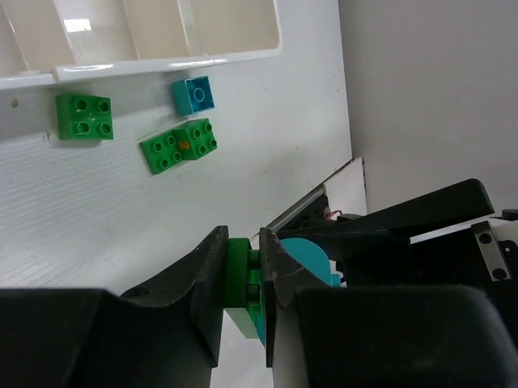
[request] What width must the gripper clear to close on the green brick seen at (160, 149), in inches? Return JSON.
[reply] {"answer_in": 1.3}
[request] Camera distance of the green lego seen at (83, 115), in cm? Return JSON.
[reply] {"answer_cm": 22.4}
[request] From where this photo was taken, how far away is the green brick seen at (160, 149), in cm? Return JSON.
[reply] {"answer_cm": 28.4}
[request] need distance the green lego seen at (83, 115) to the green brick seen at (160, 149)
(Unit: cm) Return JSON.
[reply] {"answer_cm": 7.2}
